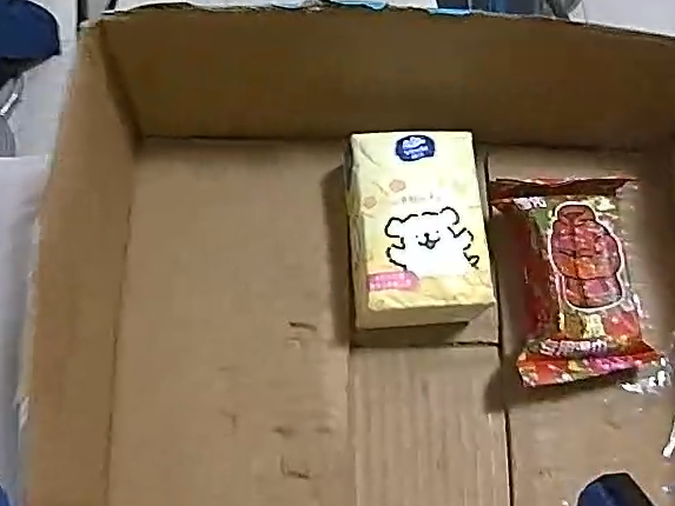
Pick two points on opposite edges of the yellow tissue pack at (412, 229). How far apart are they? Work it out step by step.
Real size ≈ 6.5 cm
Endpoints: (352, 233), (486, 226)
Size in pixels = sqrt((486 - 352)^2 + (233 - 226)^2) = 134 px
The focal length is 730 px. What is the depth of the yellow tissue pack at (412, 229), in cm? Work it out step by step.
Distance from the camera = focal length * real size / size in pixels = 730 * 6.5 / 134 = 35.4 cm
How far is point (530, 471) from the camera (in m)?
0.34
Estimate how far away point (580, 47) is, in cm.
32.0
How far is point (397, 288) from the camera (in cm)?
33.0
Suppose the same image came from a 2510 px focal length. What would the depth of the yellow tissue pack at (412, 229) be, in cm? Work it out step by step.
Distance from the camera = focal length * real size / size in pixels = 2510 * 6.5 / 134 = 121.8 cm
